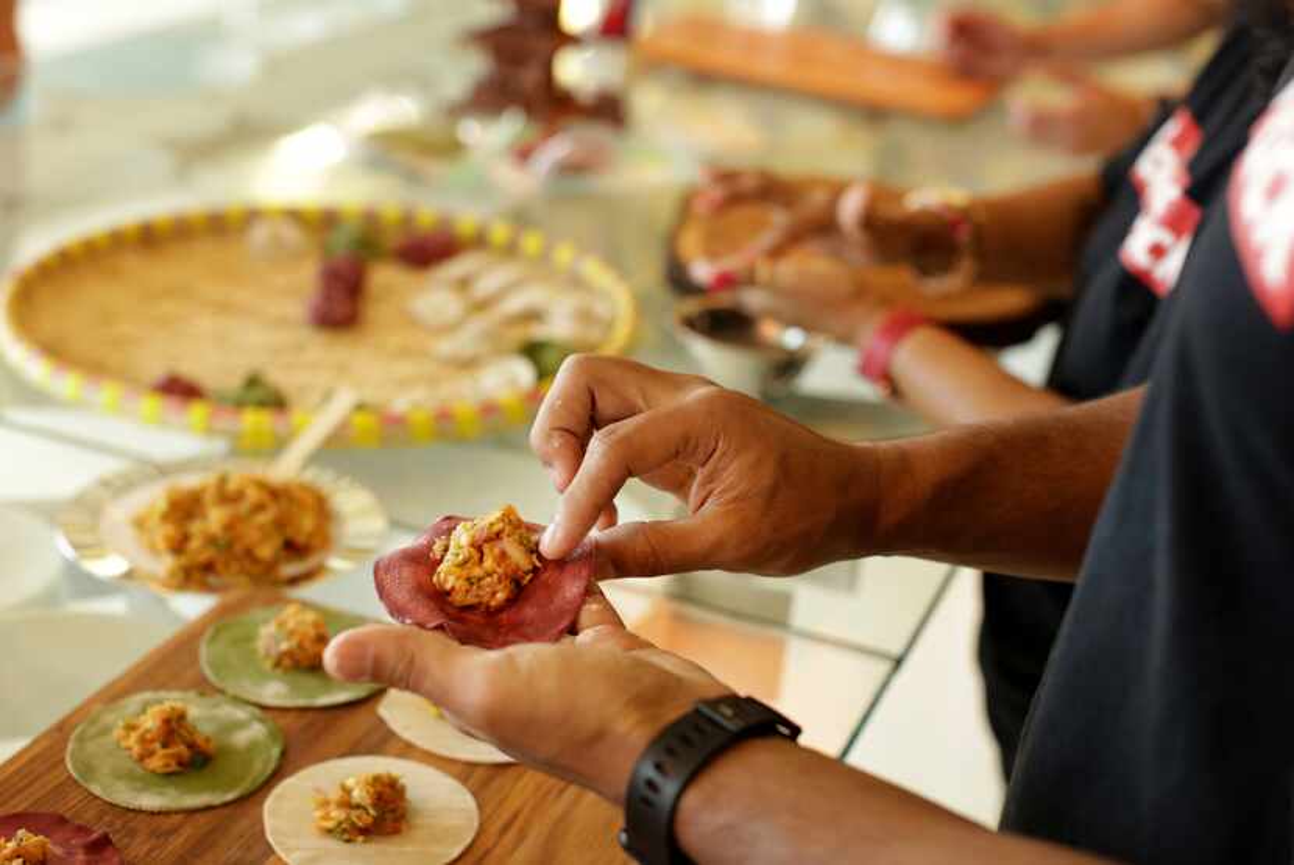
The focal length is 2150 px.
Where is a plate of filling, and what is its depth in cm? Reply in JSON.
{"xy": [219, 526], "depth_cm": 102.0}
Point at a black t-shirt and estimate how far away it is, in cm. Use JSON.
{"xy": [1117, 326], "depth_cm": 118.7}
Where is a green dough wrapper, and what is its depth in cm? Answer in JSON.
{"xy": [186, 787], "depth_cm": 88.8}
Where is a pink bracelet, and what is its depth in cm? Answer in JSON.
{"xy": [887, 346], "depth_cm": 124.7}
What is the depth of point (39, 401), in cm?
118.5
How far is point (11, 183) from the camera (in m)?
1.459
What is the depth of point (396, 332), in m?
1.301
